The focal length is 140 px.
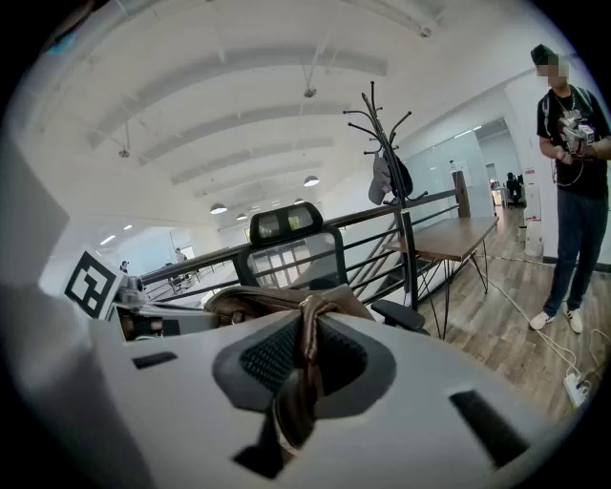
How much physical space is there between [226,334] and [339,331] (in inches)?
2.48

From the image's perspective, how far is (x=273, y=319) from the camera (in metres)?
0.089

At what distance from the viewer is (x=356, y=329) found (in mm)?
75

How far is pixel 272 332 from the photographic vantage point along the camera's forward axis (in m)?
0.072

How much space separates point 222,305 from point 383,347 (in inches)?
7.64

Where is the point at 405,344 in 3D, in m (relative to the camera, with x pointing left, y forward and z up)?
(-0.048, 0.053, -0.050)

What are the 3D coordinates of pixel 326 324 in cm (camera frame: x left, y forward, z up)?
(-1.4, 8.8, -5.6)

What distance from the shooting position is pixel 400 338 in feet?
0.190

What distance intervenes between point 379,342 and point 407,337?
16 mm

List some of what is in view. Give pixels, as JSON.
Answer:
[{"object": "coat rack", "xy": [382, 133]}]

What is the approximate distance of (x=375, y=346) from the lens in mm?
56

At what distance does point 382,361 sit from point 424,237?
1.125 m

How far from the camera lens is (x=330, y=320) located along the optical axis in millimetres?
91

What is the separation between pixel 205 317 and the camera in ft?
0.446

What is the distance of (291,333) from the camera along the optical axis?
0.288 feet
